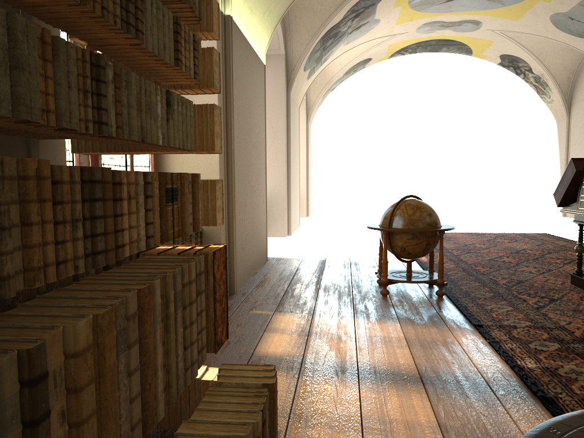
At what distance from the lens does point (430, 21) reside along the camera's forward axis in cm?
1867

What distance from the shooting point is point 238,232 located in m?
7.67

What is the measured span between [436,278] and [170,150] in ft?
18.0

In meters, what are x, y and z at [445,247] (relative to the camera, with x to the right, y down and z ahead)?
(3.72, 0.44, 12.29)

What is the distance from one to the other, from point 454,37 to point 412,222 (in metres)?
16.5

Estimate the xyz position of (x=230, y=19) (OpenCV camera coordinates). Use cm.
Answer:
(-86, -295, 712)

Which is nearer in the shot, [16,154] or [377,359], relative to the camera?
[16,154]

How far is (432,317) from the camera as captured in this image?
6148 mm

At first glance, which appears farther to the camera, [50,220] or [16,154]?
[16,154]

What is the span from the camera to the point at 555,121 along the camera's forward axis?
22.8m

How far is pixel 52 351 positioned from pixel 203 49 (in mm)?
1955

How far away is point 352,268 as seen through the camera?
9.54m

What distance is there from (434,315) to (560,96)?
62.3ft

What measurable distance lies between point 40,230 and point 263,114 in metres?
9.11

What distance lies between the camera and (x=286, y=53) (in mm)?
14505

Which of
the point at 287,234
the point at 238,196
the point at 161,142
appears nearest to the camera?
the point at 161,142

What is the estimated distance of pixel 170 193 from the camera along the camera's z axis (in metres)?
2.18

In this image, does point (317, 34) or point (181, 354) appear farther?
point (317, 34)

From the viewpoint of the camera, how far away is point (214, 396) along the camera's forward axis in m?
2.61

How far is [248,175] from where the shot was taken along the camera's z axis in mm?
8477

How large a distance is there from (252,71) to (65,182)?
311 inches

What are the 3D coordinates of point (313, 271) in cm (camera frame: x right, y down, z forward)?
(39, 77, 931)

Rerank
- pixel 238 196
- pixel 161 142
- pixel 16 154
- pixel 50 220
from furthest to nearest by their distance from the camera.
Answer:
1. pixel 238 196
2. pixel 16 154
3. pixel 161 142
4. pixel 50 220
